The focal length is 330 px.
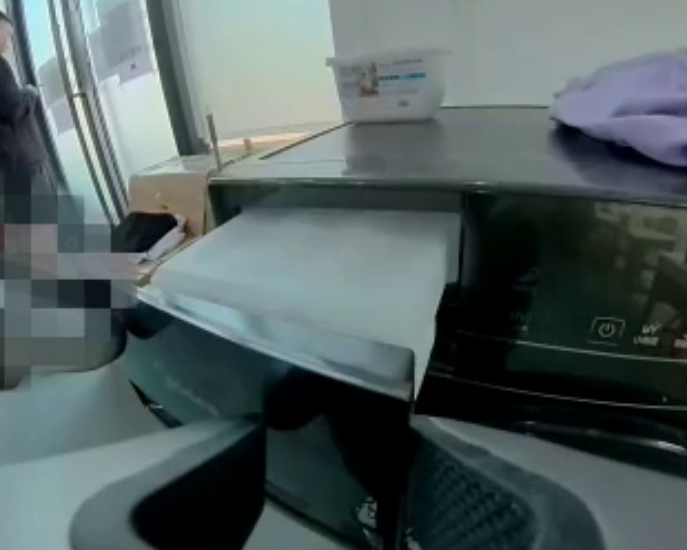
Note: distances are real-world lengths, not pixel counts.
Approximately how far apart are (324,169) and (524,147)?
14.9 cm

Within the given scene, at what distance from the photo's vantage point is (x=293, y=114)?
4.193 feet

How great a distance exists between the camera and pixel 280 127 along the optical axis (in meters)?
1.336

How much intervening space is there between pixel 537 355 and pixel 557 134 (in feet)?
0.660

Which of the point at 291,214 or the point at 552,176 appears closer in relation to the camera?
the point at 552,176

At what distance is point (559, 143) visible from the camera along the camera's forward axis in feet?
0.740

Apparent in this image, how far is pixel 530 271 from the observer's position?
167mm

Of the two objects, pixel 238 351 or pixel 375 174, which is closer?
pixel 238 351

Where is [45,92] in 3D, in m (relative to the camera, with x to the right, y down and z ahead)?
(-2.163, -1.301, 1.719)

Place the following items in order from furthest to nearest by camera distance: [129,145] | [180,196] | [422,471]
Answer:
[129,145]
[180,196]
[422,471]

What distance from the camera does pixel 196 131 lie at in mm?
1492

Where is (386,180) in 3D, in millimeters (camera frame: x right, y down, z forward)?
(25, -55, 189)

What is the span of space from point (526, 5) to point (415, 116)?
25.58 inches

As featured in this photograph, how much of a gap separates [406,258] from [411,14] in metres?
0.921

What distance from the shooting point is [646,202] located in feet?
0.418

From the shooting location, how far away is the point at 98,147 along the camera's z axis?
1.753 meters

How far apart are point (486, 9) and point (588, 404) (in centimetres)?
93.5

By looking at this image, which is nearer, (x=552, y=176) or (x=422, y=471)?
(x=422, y=471)

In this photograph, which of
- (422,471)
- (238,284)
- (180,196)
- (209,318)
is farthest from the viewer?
(180,196)

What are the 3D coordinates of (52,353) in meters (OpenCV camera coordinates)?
(-0.124, 0.035, 0.114)

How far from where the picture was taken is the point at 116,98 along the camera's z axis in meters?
1.573

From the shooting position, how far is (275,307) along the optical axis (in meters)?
0.141

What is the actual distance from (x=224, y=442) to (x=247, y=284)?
0.088 metres
